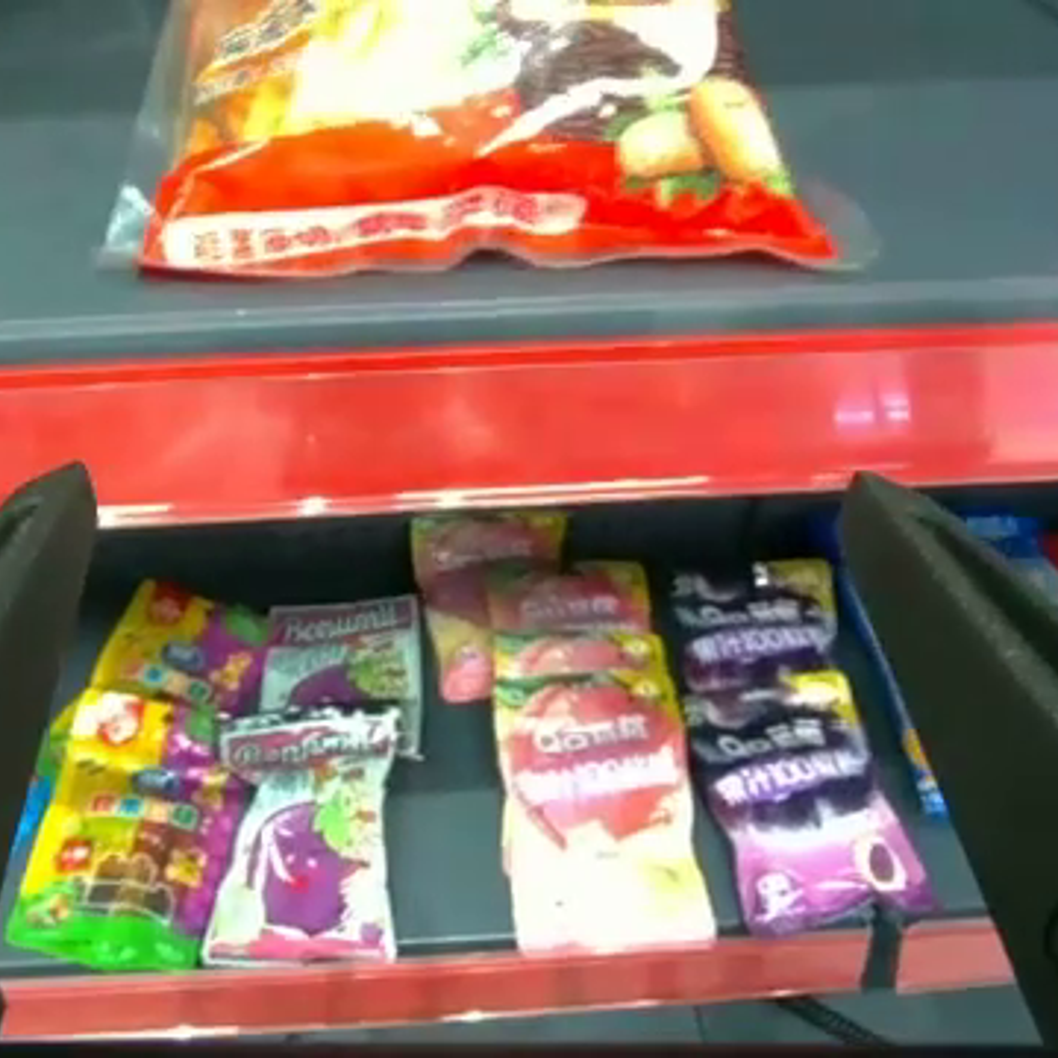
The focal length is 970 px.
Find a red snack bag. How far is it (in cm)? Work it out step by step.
Position in the image: (412, 133)
Opposite edges: (171, 138), (774, 138)
Size in pixels = 774 - 171 = 603 px
True size: about 15.3 cm
Distance = focal length * true size / size in pixels = 970 * 15.3 / 603 = 24.6 cm
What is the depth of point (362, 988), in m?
0.531
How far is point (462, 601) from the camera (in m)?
0.682
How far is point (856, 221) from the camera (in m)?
0.263
